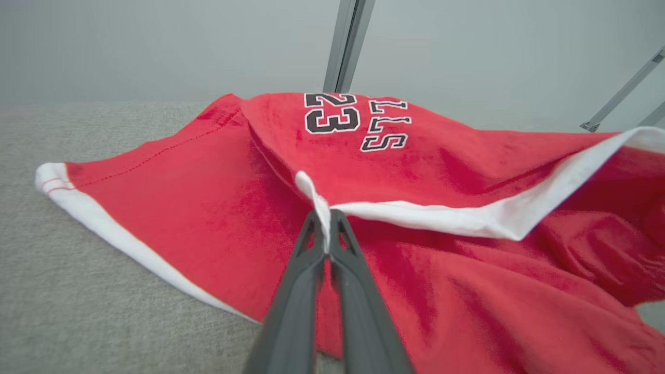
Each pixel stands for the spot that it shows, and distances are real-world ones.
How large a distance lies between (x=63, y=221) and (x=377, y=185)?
16.6 centimetres

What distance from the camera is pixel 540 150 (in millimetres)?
149

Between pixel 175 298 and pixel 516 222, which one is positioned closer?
pixel 175 298

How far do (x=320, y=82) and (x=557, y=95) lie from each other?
778mm

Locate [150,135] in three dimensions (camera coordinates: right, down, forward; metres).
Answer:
(-0.131, -0.045, 0.179)

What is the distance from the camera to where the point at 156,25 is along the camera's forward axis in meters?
0.385

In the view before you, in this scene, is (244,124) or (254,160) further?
(244,124)

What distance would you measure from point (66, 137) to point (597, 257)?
0.344m

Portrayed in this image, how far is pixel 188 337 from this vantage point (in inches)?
3.94

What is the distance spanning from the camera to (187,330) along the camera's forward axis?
0.102m

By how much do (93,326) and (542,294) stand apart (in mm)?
192

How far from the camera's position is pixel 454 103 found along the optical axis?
0.701 m

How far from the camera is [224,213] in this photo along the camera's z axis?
0.442 feet

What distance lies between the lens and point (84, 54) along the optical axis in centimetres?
38.0

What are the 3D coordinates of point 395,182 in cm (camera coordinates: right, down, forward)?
(3.8, -1.0, 15.3)

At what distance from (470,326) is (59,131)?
27.5 centimetres

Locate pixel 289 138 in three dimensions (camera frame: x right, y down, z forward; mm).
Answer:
(-25, -35, 148)

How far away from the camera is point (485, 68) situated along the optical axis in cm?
63.5

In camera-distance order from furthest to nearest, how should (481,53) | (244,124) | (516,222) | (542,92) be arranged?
(542,92) → (481,53) → (244,124) → (516,222)

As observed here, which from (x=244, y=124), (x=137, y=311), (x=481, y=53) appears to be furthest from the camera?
(x=481, y=53)

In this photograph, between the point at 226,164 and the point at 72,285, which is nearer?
the point at 72,285

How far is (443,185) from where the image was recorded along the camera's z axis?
0.155 m

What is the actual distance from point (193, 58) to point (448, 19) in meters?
0.511
